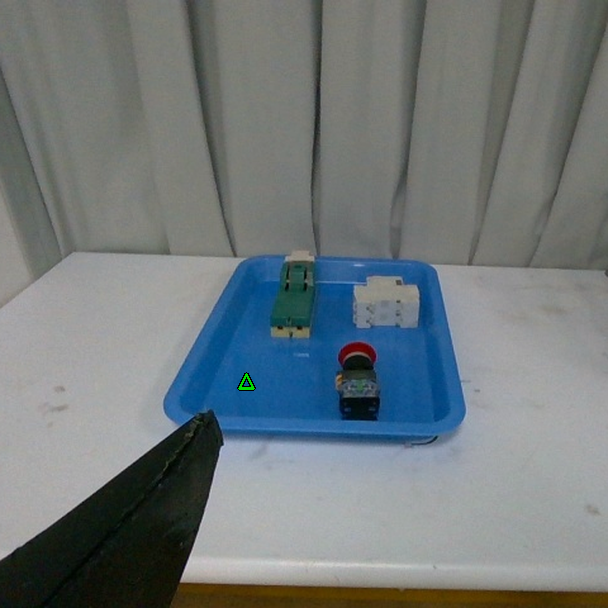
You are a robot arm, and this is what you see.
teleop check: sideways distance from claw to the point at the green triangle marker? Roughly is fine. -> Left 132 mm
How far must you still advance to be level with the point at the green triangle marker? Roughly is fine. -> 325 mm
